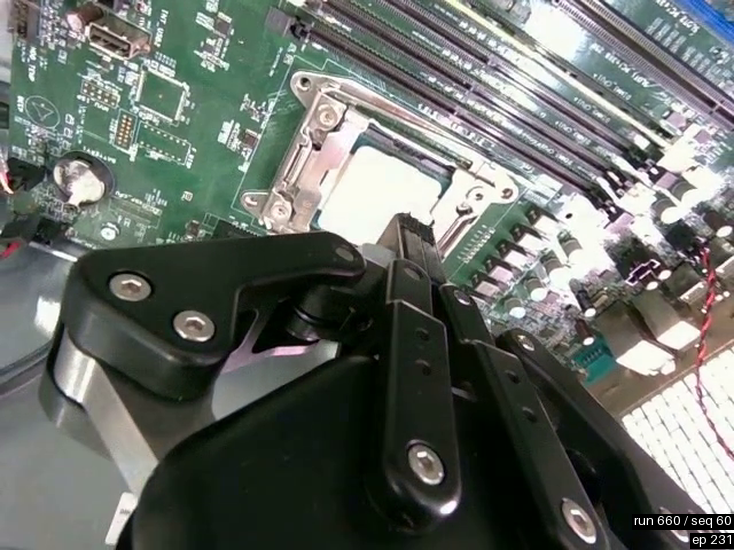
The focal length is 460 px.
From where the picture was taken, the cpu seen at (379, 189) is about 18.4cm away.
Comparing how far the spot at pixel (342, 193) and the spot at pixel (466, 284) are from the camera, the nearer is the spot at pixel (342, 193).
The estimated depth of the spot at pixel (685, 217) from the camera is 20.1cm.
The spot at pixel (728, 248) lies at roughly 19.8cm from the camera.
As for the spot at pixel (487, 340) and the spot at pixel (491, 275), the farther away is the spot at pixel (491, 275).
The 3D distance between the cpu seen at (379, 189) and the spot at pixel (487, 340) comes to 9.1cm.
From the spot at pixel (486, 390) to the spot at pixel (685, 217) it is 17.0cm.
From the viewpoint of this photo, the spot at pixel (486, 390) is 8.9cm away.
